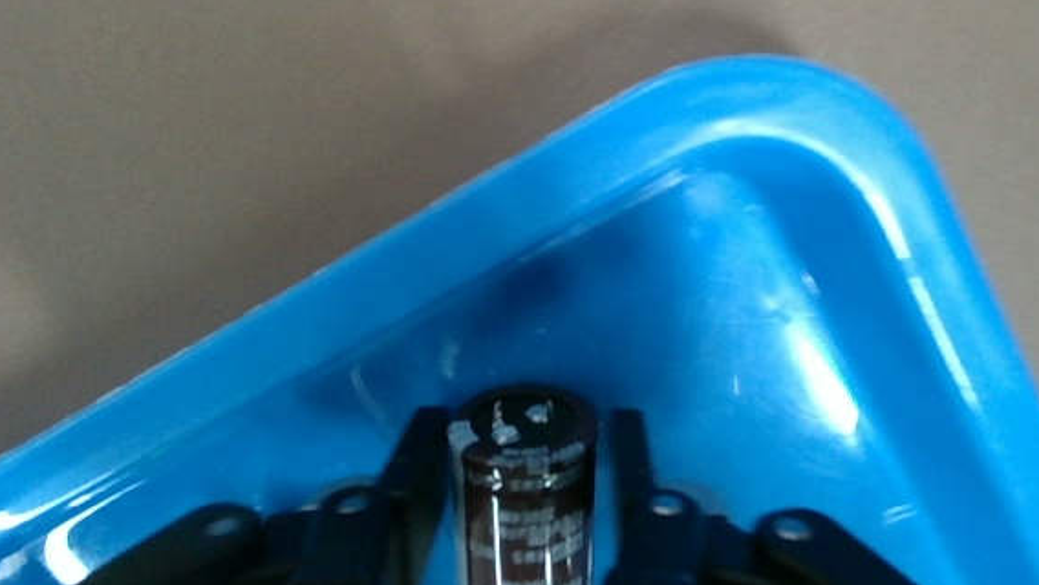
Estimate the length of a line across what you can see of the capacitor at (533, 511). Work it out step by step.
Physical size: about 2.6 cm
Edge pixels: (458, 511), (591, 511)
Apparent size = 591 - 458 = 133 px
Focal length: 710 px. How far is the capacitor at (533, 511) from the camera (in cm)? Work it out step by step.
Distance from the camera = focal length * physical size / apparent size = 710 * 2.6 / 133 = 13.9 cm
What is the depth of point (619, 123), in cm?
10.7
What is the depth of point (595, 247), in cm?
14.5
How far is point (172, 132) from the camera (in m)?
0.14
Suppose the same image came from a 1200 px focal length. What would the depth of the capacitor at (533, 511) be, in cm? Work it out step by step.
Distance from the camera = focal length * physical size / apparent size = 1200 * 2.6 / 133 = 23.5 cm
